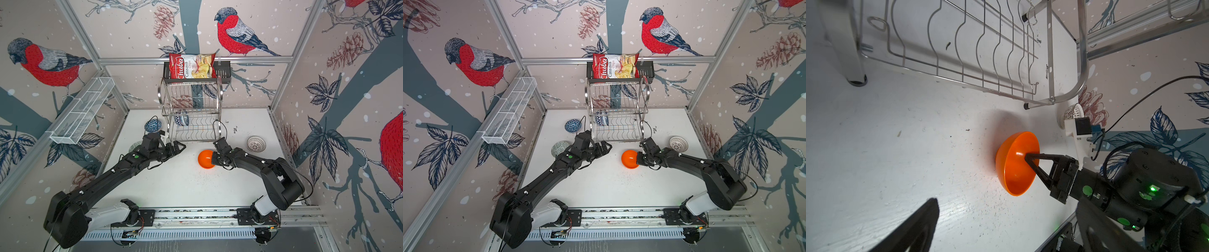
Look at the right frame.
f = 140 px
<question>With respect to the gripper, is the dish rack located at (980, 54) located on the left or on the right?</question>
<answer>left</answer>
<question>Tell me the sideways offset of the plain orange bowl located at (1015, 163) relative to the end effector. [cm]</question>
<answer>right: 2.2</answer>
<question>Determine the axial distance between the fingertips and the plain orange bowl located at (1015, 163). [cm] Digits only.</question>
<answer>18.5</answer>
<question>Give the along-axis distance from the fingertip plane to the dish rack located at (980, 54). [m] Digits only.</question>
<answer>0.241</answer>
